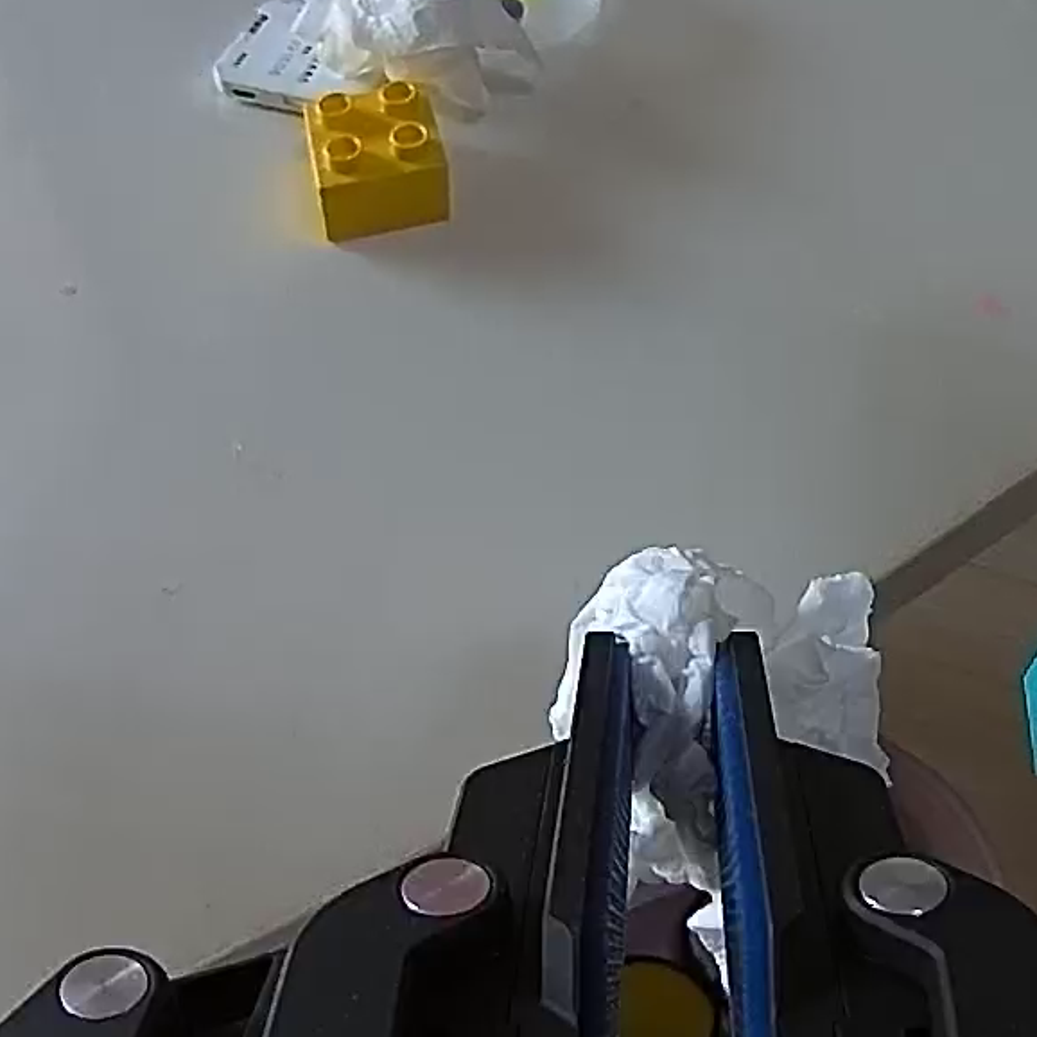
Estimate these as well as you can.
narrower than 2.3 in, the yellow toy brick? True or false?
True.
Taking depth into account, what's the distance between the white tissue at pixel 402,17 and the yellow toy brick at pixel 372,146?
1.5 in.
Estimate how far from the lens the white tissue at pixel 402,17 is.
10.3 in.
